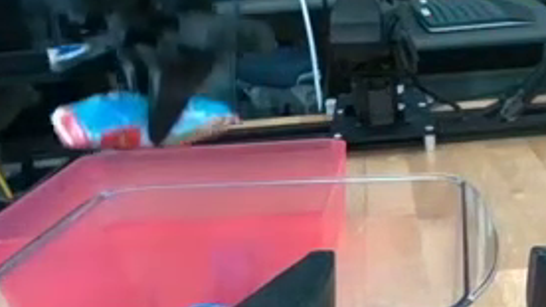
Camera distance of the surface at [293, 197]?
about 60.9 centimetres
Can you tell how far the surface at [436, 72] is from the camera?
about 102.5 centimetres
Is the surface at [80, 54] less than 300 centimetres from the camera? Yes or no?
yes
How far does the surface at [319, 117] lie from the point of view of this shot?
about 85.0 centimetres
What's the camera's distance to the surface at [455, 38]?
about 101.0 centimetres
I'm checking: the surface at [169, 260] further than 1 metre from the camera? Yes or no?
no
